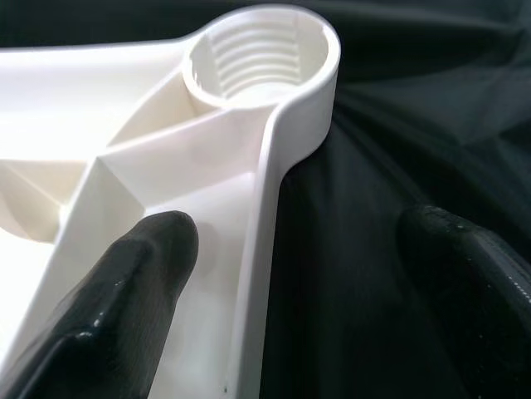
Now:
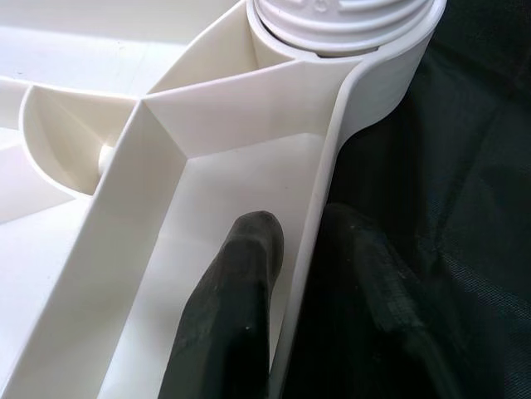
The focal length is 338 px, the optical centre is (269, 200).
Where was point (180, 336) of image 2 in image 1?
on the gripper
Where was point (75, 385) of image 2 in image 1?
out of view
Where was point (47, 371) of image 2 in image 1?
out of view
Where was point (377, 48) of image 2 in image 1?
moved
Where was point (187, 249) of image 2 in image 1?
out of view
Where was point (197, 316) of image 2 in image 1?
on the gripper
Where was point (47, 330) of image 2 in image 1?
out of view
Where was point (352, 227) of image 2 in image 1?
on the gripper
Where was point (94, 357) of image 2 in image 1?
out of view
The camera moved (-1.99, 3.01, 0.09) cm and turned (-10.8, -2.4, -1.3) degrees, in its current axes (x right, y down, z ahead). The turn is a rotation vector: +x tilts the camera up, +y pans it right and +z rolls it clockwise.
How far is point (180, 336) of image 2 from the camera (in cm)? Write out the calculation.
Match in image 1: it moves with the camera, so can't triangulate
Depth by eye: about 6.1 cm
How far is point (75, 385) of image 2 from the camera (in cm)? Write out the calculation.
Match in image 1: out of view, so can't triangulate
Depth by eye: about 10.0 cm
